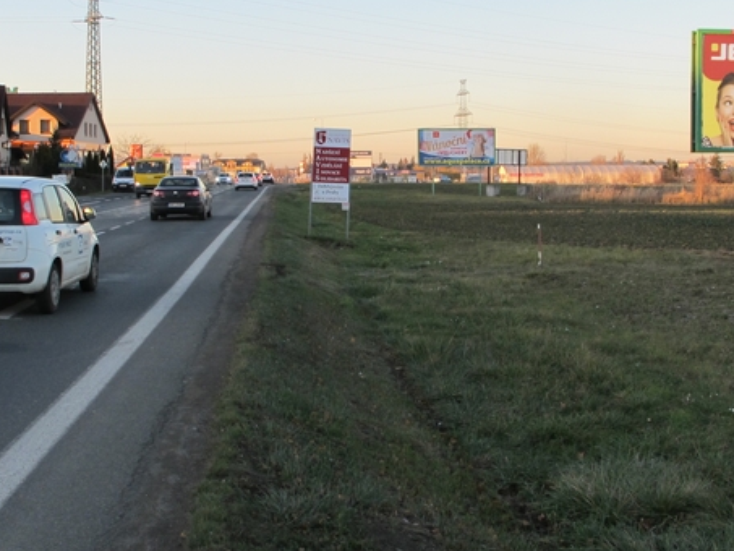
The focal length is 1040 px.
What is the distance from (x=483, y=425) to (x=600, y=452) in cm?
112

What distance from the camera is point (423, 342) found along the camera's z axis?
1158 centimetres

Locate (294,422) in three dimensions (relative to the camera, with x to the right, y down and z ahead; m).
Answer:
(-0.50, 1.01, 7.24)

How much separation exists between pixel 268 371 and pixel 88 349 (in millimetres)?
2498

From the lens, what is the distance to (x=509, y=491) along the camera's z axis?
23.0ft

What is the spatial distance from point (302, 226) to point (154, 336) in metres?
22.1

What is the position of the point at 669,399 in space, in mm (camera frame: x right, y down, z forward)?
(2599, 1061, 9031)

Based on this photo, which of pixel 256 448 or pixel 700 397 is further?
pixel 700 397

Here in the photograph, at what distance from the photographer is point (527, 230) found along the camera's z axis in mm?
33498

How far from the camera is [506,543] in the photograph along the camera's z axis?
5.75 m

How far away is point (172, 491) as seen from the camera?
220 inches

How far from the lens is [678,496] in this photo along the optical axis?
249 inches

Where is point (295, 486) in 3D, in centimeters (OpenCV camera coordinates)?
(-38, 114, 568)

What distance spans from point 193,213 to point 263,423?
2886 centimetres

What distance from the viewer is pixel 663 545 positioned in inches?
219

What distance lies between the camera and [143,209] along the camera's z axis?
145ft

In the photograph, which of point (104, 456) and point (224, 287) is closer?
point (104, 456)

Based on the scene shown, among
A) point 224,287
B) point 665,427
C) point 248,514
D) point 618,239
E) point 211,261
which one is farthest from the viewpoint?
point 618,239

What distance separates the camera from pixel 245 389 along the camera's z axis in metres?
7.87

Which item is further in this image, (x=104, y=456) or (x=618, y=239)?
(x=618, y=239)

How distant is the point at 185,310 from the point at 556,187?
211 feet

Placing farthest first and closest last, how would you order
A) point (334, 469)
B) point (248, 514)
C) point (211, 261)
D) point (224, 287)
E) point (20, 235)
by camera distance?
point (211, 261), point (224, 287), point (20, 235), point (334, 469), point (248, 514)

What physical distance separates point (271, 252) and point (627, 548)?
51.5 ft
